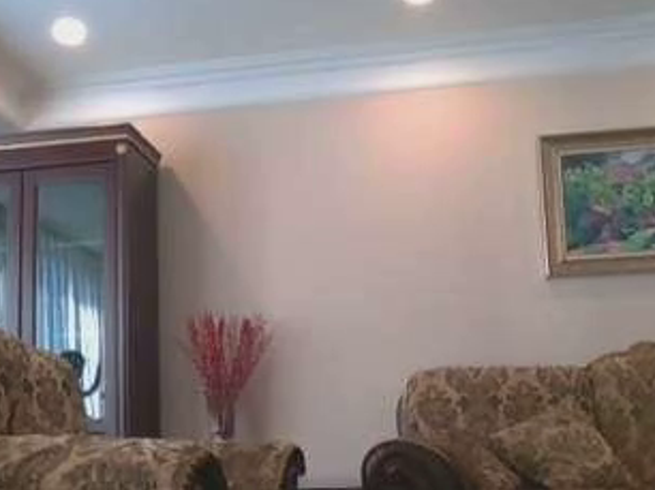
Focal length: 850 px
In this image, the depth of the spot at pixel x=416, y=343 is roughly 3.64 metres.
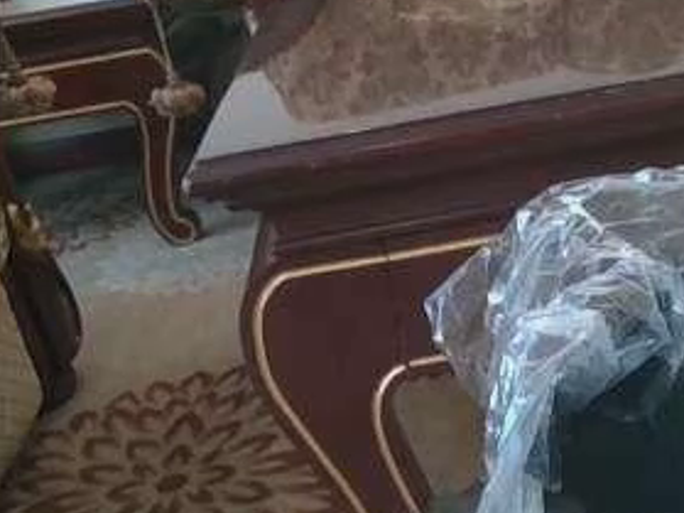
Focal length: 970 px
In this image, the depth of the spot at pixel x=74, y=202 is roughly 2.43 metres.
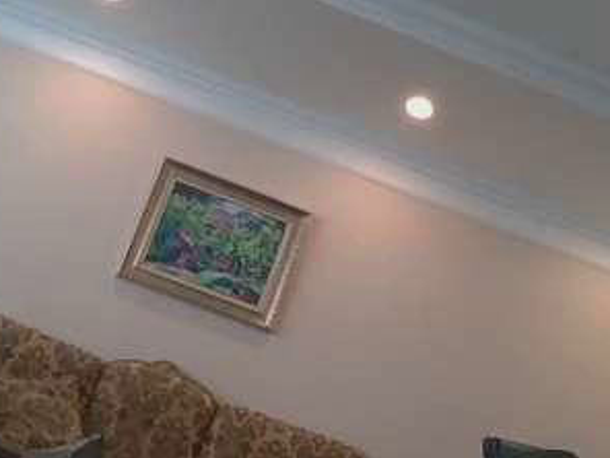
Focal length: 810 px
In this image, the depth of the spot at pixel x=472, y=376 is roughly 3.94 metres.
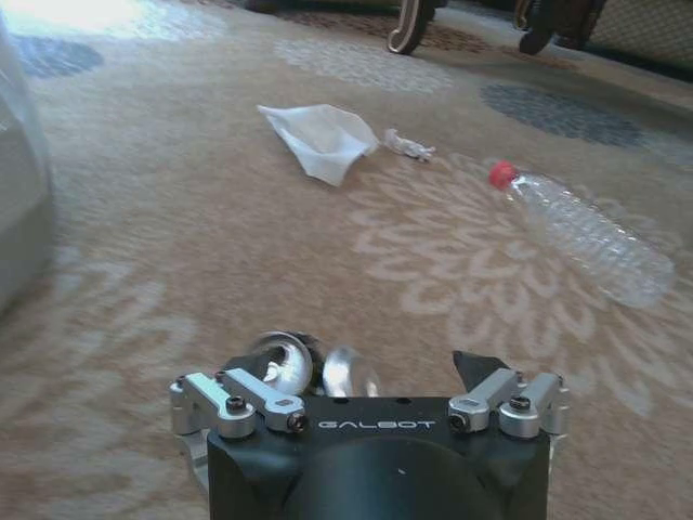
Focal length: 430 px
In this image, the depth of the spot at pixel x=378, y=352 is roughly 0.32 metres.
